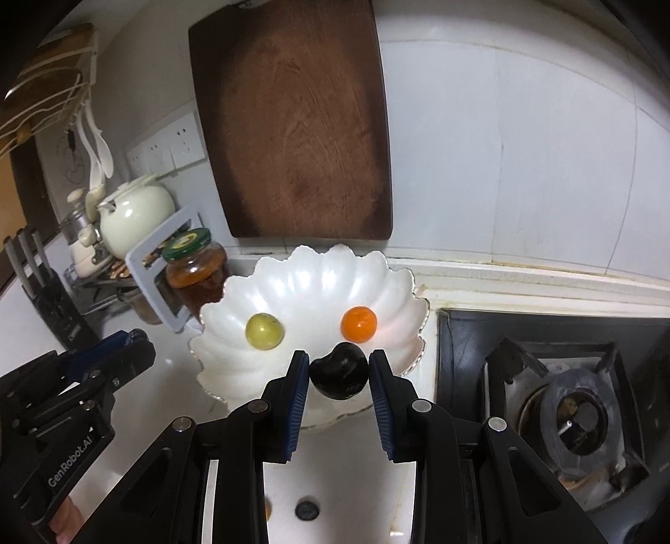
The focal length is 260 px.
Operator: Which 3D move takes the white scalloped bowl @ (308, 289) to the orange round fruit @ (359, 322), stated as camera left/right, up/down and forward/back distances?
[A] right 7 cm, then up 4 cm, then back 9 cm
[B] left 7 cm, then down 4 cm, then back 9 cm
[C] right 7 cm, then down 4 cm, then back 9 cm
[D] left 7 cm, then up 4 cm, then back 9 cm
Robot: C
Operator: In terms of width, is the yellow-green round fruit @ (264, 333) larger than 3 cm?
[A] Yes
[B] No
Robot: A
Operator: What camera-frame translation would place the white scalloped bowl @ (308, 289) exactly where the yellow-green round fruit @ (264, 333) is (left/right, up/down, forward/back)?
[A] right 4 cm, then down 5 cm, then back 9 cm
[B] left 4 cm, then up 5 cm, then back 9 cm
[C] right 4 cm, then up 5 cm, then back 9 cm
[D] left 4 cm, then down 5 cm, then back 9 cm
Robot: D
